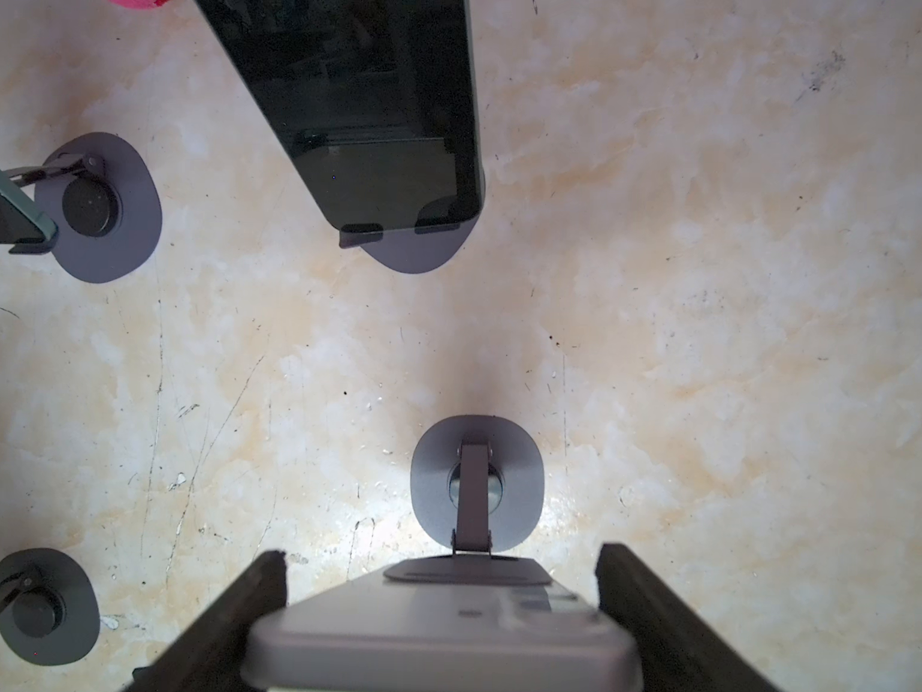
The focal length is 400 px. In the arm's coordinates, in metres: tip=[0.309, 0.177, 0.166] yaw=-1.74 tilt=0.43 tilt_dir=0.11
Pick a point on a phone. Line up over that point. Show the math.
Phone: at (357, 73)
Spot straight below the gripper: (438, 581)
Gap right in the image ≈ -0.028 m
Gap up in the image ≈ 0.128 m
Image right, in the arm's axes = (cos(yaw), sin(yaw)) = (cos(-1.74), sin(-1.74)) = (-0.168, -0.986)
Image up, in the arm's axes = (-sin(yaw), cos(yaw)) = (0.986, -0.168)
Move = gap right * image right + gap up * image up = -0.028 * (-0.168, -0.986) + 0.128 * (0.986, -0.168) = (0.131, 0.006) m
Target = tip + move = (0.309, 0.177) + (0.131, 0.006) = (0.440, 0.183) m
Distance to move = sqrt(0.131^2 + 0.006^2) = 0.131 m
Lined up before moving (within 0.02 m)? 0.131 >= 0.02, so no
